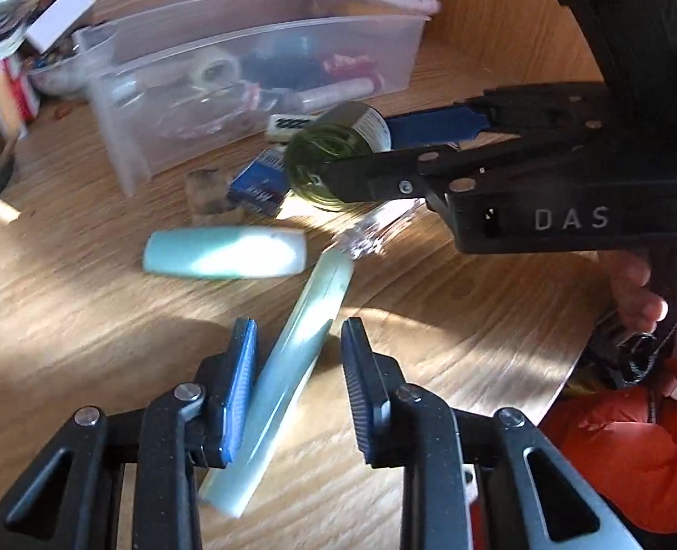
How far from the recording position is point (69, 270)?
0.434ft

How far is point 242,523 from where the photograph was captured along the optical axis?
0.09m

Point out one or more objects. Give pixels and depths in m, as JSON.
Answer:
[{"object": "long pale tube", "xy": [286, 373], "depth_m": 0.107}, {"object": "wooden desk", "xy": [24, 305], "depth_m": 0.116}, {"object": "blue packet", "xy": [257, 181], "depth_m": 0.157}, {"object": "short pale tube", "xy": [223, 252], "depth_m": 0.135}]

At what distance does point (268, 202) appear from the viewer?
0.15m

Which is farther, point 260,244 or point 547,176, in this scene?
point 260,244

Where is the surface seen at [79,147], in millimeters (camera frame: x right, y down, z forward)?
(-194, -93, 189)

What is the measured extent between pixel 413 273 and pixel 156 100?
0.504ft

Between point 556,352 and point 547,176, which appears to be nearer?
point 547,176

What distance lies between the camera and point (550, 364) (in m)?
0.13

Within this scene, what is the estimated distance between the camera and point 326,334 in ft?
0.40

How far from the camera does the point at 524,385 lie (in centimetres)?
12.7

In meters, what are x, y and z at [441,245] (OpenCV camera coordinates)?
(0.052, -0.014, 0.167)

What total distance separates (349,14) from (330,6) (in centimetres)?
2.8

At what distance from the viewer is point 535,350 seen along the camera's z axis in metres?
0.14

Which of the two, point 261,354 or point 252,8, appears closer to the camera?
point 261,354

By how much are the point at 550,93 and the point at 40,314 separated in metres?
0.27

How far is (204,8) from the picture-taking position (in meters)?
0.22
